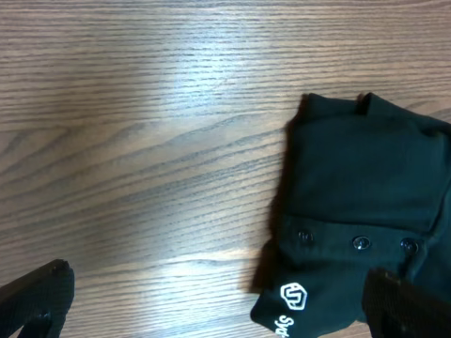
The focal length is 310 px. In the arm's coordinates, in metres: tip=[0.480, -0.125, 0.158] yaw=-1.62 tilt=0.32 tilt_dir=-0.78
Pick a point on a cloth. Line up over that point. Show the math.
Cloth: at (399, 186)
Going straight down, the gripper lands at: (175, 168)
Gap right in the picture: about 0.177 m
Gap up in the picture: about -0.011 m
Picture right, in the arm's axes = (cos(yaw), sin(yaw)) = (cos(-1.62), sin(-1.62)) = (-0.049, -0.999)
Picture up, in the arm's axes = (-sin(yaw), cos(yaw)) = (0.999, -0.049)
Move = gap right * picture right + gap up * picture up = 0.177 * (-0.049, -0.999) + (-0.011) * (0.999, -0.049) = (-0.020, -0.176) m
Goal = tip + move = (0.480, -0.125) + (-0.020, -0.176) = (0.460, -0.301) m
Length of the move = sqrt((-0.020)^2 + (-0.176)^2) = 0.177 m
Lined up to begin with (within 0.02 m)? 0.177 >= 0.02, so no
